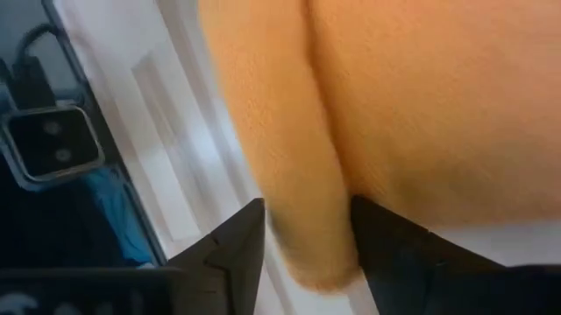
Alignment to the roll seen at (302,201), two components please: lateral and vertical. Give it in cm.
left 0.3 cm and up 0.7 cm
